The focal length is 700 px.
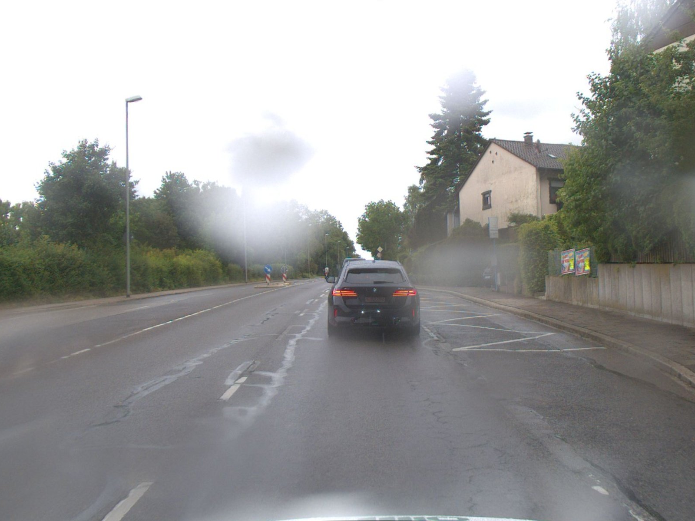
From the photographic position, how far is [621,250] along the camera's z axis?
54.9 ft

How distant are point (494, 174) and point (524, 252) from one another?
2255cm

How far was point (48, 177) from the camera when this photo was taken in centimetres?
3734

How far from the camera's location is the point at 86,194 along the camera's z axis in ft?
121

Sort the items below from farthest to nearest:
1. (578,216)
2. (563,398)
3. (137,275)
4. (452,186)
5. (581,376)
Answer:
(452,186), (137,275), (578,216), (581,376), (563,398)

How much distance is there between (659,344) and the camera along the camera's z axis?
36.7 ft

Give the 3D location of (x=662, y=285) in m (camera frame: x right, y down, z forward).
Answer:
(6.94, 0.53, 15.20)

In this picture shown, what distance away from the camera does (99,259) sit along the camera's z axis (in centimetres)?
3765

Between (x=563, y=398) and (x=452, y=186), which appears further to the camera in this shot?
(x=452, y=186)

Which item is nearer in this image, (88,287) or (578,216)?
(578,216)

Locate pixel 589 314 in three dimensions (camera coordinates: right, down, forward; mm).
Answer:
(6000, 1263, 17143)

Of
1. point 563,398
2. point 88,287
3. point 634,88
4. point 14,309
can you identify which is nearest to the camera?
point 563,398

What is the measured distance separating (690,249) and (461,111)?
163ft

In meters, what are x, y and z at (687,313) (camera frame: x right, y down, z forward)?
(6.95, 1.04, 14.08)

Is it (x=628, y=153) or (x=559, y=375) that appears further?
(x=628, y=153)

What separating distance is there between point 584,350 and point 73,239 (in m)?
31.8

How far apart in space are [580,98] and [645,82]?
4553 millimetres

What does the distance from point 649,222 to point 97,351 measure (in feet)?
36.4

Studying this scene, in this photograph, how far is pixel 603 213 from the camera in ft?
58.9

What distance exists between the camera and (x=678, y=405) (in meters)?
6.90

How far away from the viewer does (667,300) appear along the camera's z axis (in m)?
15.0

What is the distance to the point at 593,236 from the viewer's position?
61.3 feet

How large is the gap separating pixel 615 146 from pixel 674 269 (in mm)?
2805
